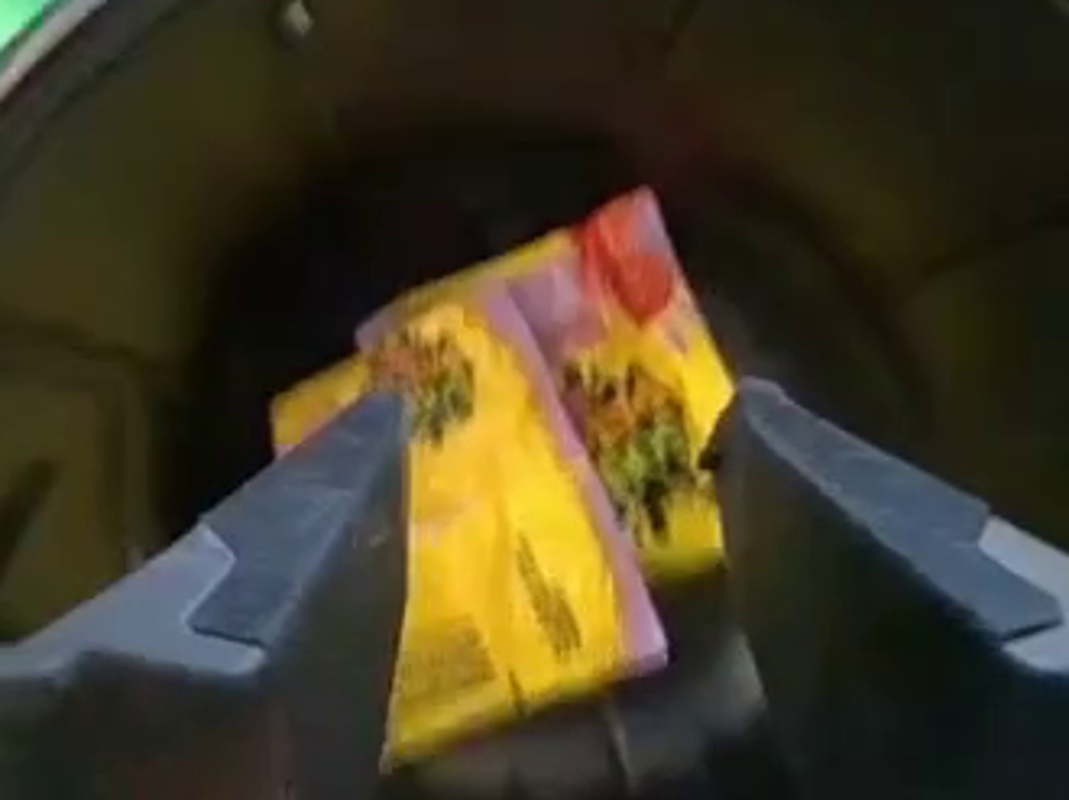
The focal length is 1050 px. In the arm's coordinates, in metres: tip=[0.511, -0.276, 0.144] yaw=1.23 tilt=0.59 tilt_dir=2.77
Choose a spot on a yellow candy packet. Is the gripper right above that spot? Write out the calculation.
Yellow candy packet: pixel (532, 620)
Where the gripper would land: (516, 465)
Error right in the image ≈ 0.003 m
Error up in the image ≈ -0.031 m
Image right, in the arm's axes = (cos(yaw), sin(yaw)) = (cos(1.23), sin(1.23)) = (0.334, 0.942)
Image up, in the arm's axes = (-sin(yaw), cos(yaw)) = (-0.942, 0.334)
Move = error right × image right + error up × image up = 0.003 × (0.334, 0.942) + (-0.031) × (-0.942, 0.334) = (0.030, -0.008) m
Goal = tip + move = (0.511, -0.276) + (0.030, -0.008) = (0.541, -0.284) m
Distance to move = √(0.030² + (-0.008)²) = 0.031 m
Lined up (within 0.02 m)? 0.031 ≥ 0.02, so no
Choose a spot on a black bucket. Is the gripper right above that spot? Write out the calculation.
Black bucket: pixel (545, 1)
Where the gripper would land: (516, 465)
Error right in the image ≈ 0.001 m
Error up in the image ≈ 0.066 m
Image right, in the arm's axes = (cos(yaw), sin(yaw)) = (cos(1.23), sin(1.23)) = (0.334, 0.942)
Image up, in the arm's axes = (-sin(yaw), cos(yaw)) = (-0.942, 0.334)
Move = error right × image right + error up × image up = 0.001 × (0.334, 0.942) + 0.066 × (-0.942, 0.334) = (-0.062, 0.023) m
Goal = tip + move = (0.511, -0.276) + (-0.062, 0.023) = (0.449, -0.253) m
Distance to move = √((-0.062)² + 0.023²) = 0.066 m
Lined up (within 0.02 m)? 0.066 ≥ 0.02, so no
